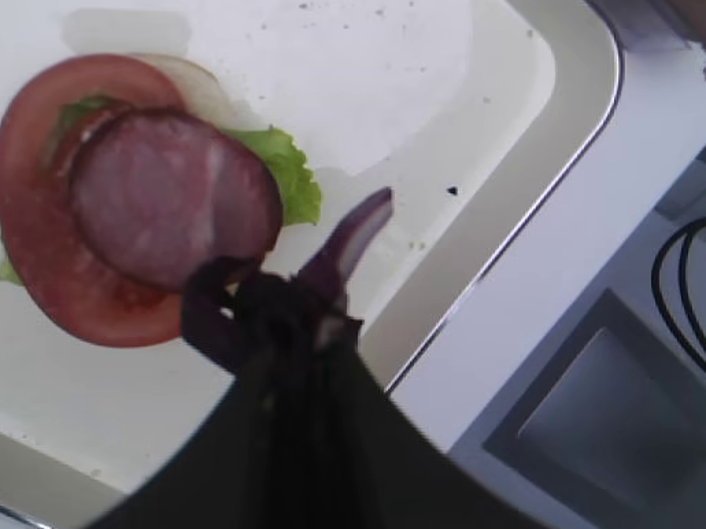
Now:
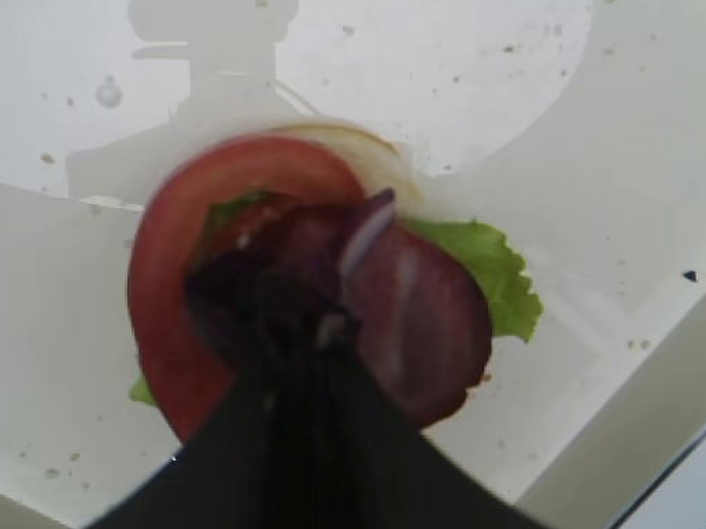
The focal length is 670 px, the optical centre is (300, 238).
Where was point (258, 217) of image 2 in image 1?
[98, 117]
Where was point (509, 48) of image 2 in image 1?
[303, 5]
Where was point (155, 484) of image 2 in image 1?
on the gripper
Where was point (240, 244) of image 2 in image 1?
[83, 138]
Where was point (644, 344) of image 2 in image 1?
[422, 246]
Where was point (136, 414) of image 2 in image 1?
[3, 302]
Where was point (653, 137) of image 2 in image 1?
[416, 80]
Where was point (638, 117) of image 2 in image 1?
[404, 64]
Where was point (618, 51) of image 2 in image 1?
[386, 12]
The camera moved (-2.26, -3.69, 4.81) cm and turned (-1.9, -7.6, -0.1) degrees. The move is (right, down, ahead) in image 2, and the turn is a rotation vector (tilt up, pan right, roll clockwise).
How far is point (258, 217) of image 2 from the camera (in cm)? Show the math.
Same point in image 1: (98, 117)
Lens distortion: small
With the camera's turn undone = (98, 117) rotated by (1.9, 7.6, 0.1) degrees = (191, 98)
Shift in y = 98 - 217 = -119 px
Pixels from centre = 98 - 238 = -140 px
Depth = (focal length * move down - pixels from centre * move ahead) / shift = (670 * (-3.69) - (-140) * 4.81) / (-119) = (-2472.3 - (-673.4)) / (-119) = -1798.9 / (-119) = 15.1 cm
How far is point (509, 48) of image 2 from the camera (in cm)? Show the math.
Same point in image 1: (303, 5)
Lens distortion: small
With the camera's turn undone = (303, 5) rotated by (1.9, 7.6, 0.1) degrees = (393, -23)
Shift in x = 393 - 509 = -116 px
Pixels from centre = 393 - 300 = 93 px
Depth = (focal length * move right - pixels from centre * move ahead) / shift = (670 * (-2.26) - 93 * 4.81) / (-116) = (-1514.2 - 447.33) / (-116) = -1961.53 / (-116) = 16.9 cm
